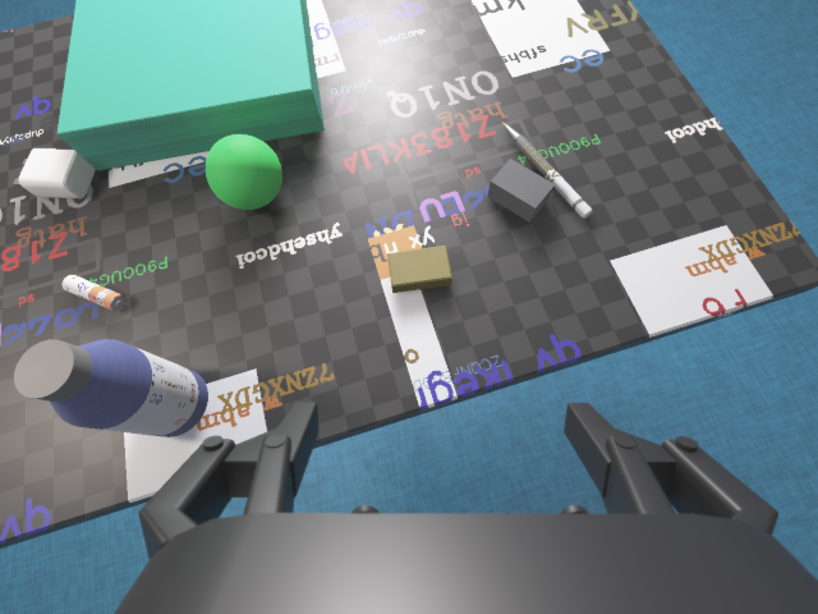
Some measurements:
- remaining gripper advance to the spot at pixel (230, 40): 13.2 inches
- the charger left or right of hand: Left
- the battery left-right offset from the jaws: 10.4 inches to the left
- EE-frame delta to the pen: 4.4 inches to the right, 2.7 inches up, 10.9 inches forward
- fingertip-to-bottle lateral offset: 6.8 inches to the left
